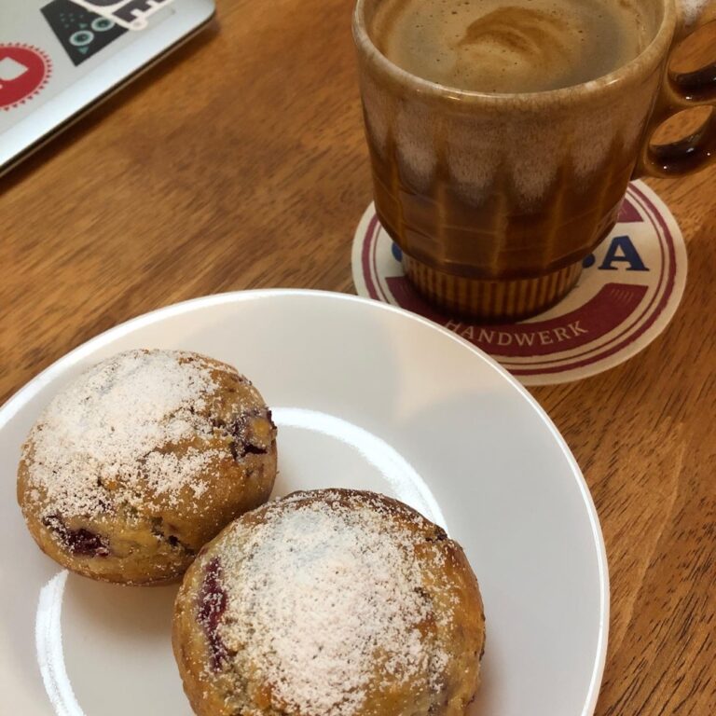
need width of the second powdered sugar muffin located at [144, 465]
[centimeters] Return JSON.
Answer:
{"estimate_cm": 6.9}
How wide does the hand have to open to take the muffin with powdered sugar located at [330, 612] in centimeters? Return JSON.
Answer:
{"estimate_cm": 7.1}
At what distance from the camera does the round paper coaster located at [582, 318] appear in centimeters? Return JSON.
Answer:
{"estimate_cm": 36.2}
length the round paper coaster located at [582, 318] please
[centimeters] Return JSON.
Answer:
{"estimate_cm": 10.4}
